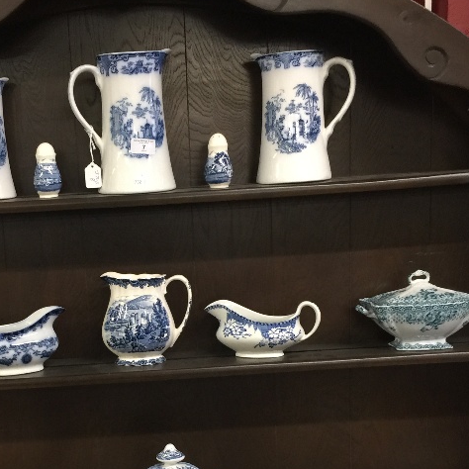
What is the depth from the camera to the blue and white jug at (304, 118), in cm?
145.4
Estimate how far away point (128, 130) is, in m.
1.429
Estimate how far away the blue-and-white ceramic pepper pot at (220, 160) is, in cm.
147.0
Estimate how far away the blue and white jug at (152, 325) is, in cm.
148.0
